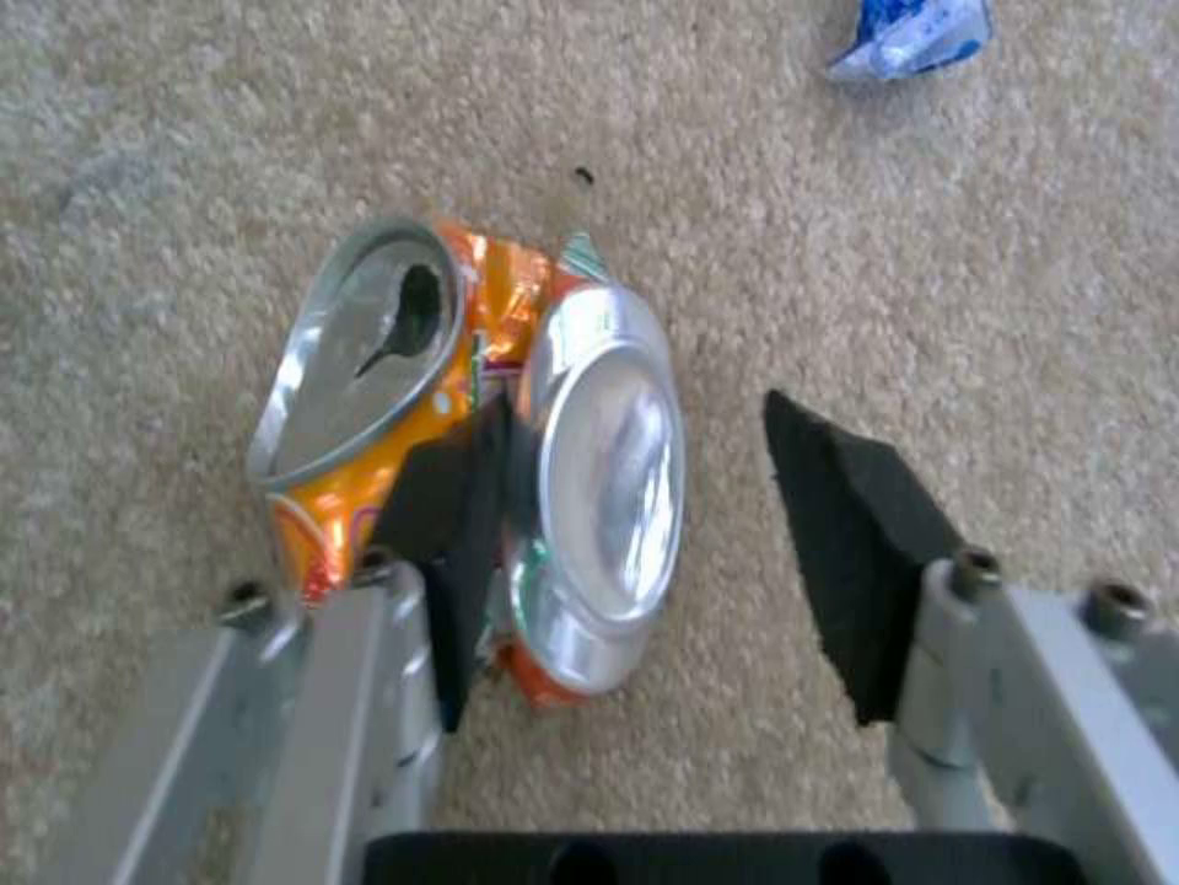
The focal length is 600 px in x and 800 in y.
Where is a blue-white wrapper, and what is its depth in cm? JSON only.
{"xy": [906, 38], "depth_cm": 16.7}
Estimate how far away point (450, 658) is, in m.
0.084
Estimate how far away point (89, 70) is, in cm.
14.2
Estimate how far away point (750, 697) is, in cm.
14.7
